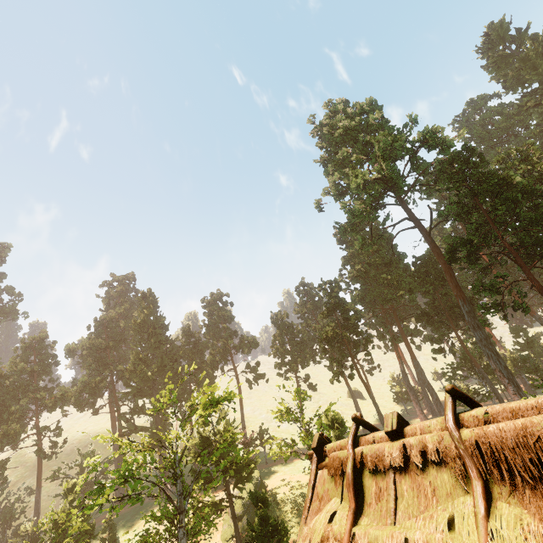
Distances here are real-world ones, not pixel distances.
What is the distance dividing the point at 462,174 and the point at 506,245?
9.52 m

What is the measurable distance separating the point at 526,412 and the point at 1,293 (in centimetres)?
8437

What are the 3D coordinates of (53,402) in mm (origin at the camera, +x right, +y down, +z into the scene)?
(-32263, 19433, 40250)

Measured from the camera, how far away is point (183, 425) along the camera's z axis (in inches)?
750

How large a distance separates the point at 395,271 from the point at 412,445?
4518 centimetres

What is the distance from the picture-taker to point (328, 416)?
23.1 m

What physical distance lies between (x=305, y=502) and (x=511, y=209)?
35259mm

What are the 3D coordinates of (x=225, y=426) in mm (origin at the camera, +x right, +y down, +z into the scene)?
(-4729, 15835, 27766)

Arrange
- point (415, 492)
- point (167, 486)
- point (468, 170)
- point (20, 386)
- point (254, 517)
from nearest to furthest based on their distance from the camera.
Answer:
point (415, 492)
point (167, 486)
point (254, 517)
point (468, 170)
point (20, 386)

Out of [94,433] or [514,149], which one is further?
[94,433]

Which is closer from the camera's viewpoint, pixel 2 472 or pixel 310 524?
pixel 310 524

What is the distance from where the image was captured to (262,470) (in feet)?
123

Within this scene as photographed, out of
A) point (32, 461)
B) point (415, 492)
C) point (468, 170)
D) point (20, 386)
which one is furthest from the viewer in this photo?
point (32, 461)

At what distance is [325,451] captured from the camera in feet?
19.1

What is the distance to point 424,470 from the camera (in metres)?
3.88

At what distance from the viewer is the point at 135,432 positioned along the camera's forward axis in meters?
40.8

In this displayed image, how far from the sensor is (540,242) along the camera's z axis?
84.4ft

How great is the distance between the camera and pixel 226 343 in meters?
52.0

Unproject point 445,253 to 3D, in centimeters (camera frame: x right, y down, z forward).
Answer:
(1902, -199, 2962)

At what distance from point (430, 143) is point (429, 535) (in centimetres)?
3796

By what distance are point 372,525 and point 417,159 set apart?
4502 cm

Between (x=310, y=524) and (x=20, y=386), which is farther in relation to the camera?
(x=20, y=386)

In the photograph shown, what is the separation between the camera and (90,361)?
43562mm
